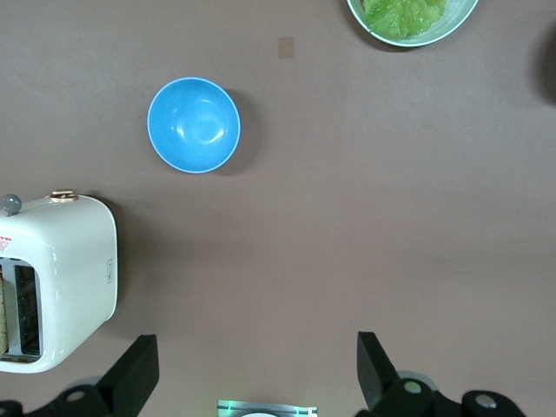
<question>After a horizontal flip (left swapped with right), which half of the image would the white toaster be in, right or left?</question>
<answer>right</answer>
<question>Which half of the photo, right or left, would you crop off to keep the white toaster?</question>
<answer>right</answer>
